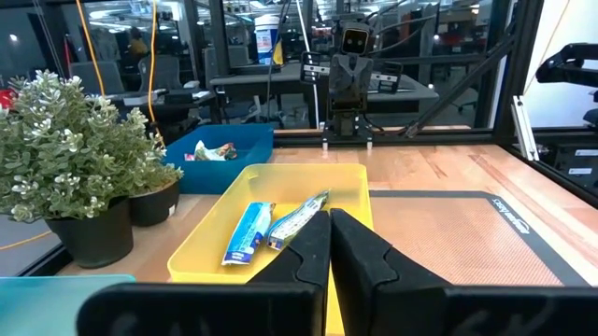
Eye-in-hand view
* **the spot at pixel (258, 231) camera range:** 39.5 cm
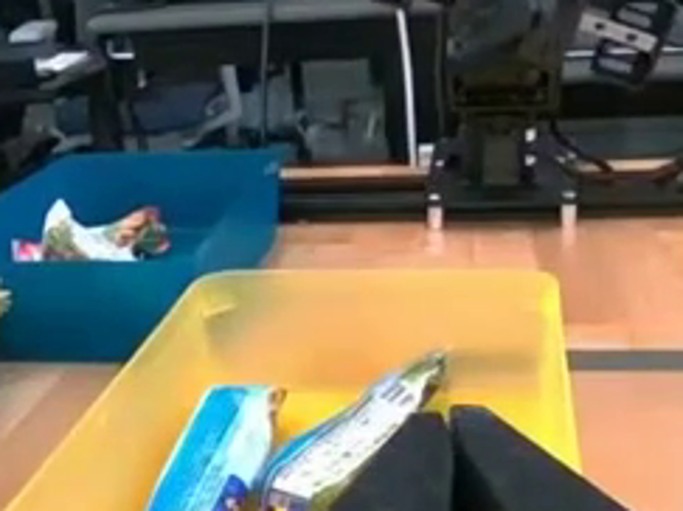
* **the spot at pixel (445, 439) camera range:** 9.3 cm
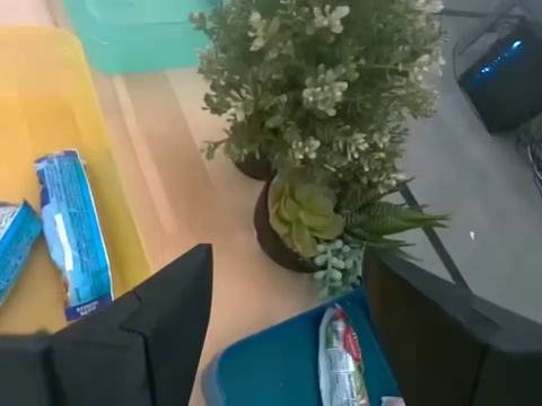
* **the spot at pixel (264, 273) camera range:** 35.8 cm
